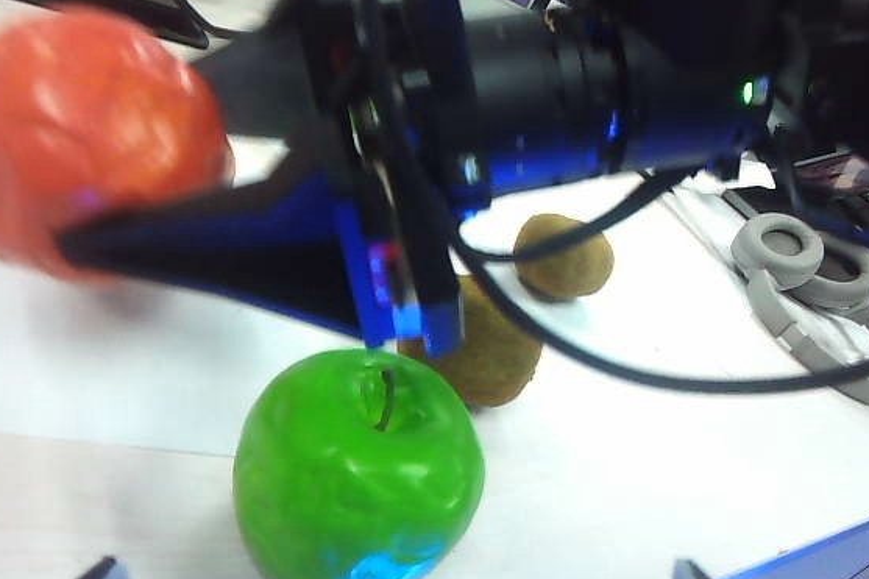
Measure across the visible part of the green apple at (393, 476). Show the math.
True size ≈ 7.8 cm
Endpoints: (234, 476), (482, 476)
Size in the image = 482 − 234 = 248 px
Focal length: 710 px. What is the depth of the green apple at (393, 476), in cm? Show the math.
Distance from the camera = focal length × true size / size in the image = 710 × 7.8 / 248 = 22.3 cm
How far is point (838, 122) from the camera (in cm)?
20.0
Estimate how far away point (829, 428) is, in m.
0.541
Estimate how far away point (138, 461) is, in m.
0.246
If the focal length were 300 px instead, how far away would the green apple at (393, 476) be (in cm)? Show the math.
Distance from the camera = focal length × true size / size in the image = 300 × 7.8 / 248 = 9.4 cm
